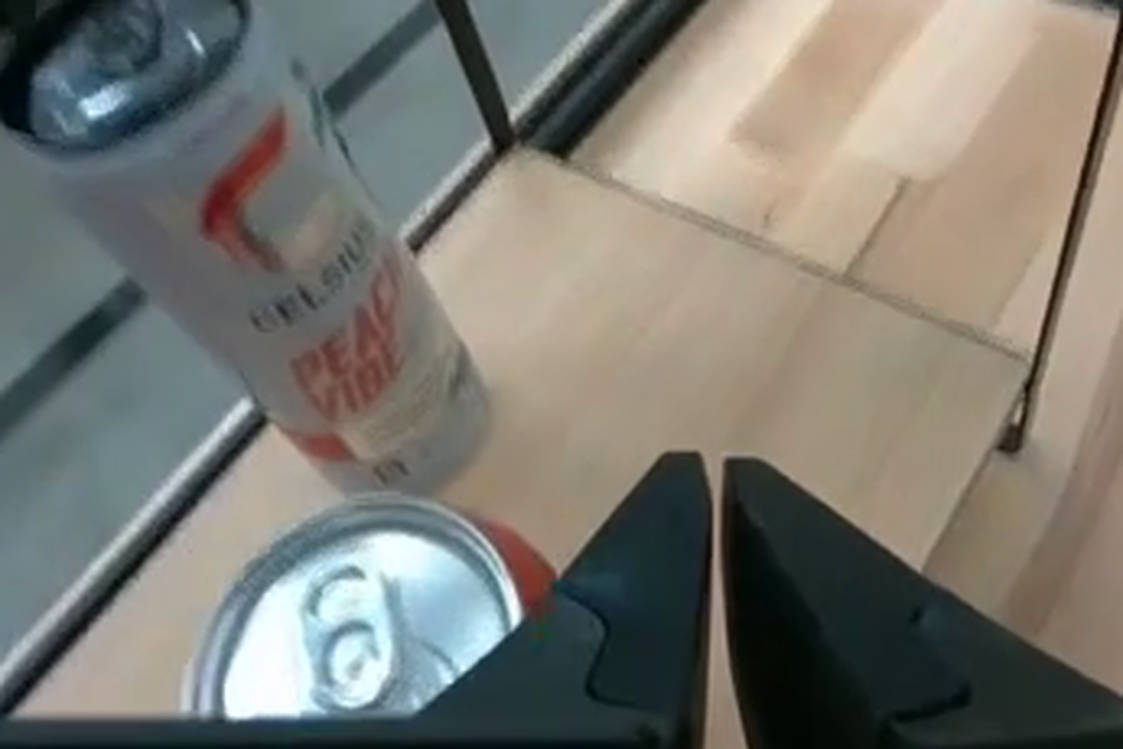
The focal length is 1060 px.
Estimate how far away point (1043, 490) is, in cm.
32.4
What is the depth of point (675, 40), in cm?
46.9
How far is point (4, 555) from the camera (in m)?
1.399
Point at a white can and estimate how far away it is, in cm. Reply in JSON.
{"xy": [157, 99], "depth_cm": 19.7}
